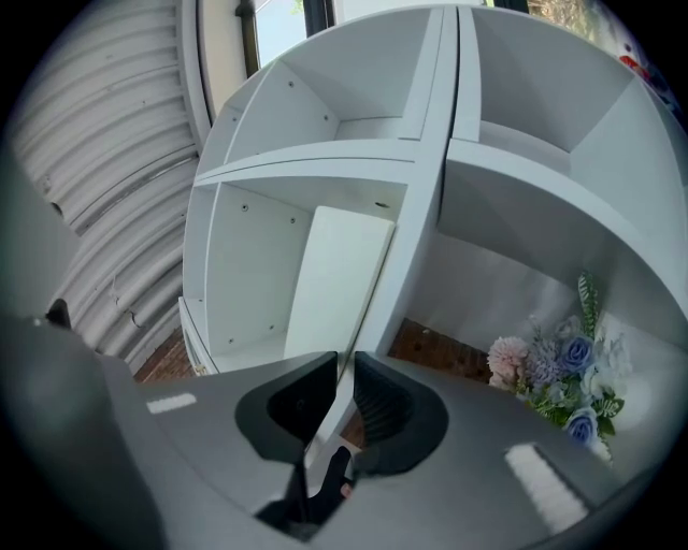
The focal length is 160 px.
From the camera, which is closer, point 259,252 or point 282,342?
point 259,252

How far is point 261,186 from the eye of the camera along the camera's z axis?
19.9cm

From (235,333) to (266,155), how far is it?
1.254 ft

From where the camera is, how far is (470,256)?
0.493 metres

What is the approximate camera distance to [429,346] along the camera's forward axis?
0.694 meters

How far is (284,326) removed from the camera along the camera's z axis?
1.584 feet

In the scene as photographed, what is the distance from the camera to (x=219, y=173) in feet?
0.722

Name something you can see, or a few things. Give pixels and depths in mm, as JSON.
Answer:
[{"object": "panel", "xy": [339, 274], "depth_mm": 113}]

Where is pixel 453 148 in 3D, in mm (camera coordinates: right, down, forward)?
(59, -69, 67)

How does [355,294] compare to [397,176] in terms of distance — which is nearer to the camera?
[397,176]

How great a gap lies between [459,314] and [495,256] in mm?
307

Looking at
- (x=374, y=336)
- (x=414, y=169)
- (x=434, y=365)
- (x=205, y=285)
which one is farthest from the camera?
(x=434, y=365)

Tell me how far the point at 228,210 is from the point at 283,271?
0.205 meters

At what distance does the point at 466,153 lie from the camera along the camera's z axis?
64 millimetres

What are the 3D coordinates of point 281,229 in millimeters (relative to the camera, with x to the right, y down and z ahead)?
(-152, -102, 358)

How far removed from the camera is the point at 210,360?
28.1 centimetres

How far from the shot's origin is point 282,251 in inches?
15.17

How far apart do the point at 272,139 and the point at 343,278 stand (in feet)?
1.083
